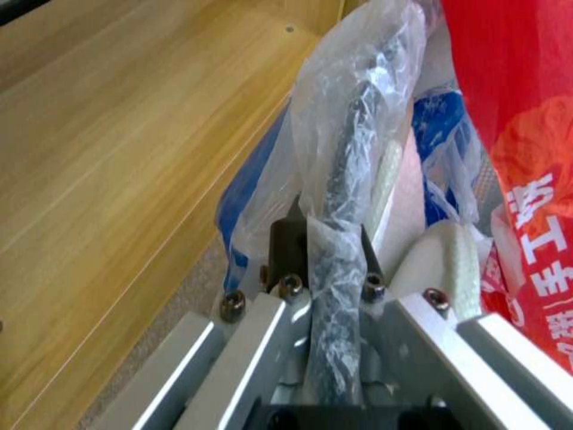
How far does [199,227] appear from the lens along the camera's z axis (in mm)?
371

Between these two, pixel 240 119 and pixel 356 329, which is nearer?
pixel 356 329

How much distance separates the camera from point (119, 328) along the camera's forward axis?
0.313m

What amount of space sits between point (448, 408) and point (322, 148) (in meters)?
0.081

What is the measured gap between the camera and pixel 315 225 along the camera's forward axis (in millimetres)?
113

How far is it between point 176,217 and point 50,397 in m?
0.169

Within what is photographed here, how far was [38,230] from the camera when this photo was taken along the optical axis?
0.305 metres

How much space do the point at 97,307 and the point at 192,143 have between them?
0.585ft

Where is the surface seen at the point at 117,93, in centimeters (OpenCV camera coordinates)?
(-23.0, -12.7, 39.6)

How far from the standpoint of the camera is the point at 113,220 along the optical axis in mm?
319

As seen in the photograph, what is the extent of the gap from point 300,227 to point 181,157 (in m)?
0.283

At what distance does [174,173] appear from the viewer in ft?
1.159

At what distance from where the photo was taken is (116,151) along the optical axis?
1.166ft

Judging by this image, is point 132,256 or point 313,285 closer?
point 313,285

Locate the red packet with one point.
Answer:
[525,120]

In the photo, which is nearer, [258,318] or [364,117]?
[258,318]

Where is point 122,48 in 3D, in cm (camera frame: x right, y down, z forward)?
(-24.6, -19.1, 43.6)

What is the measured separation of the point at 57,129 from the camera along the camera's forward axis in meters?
0.360
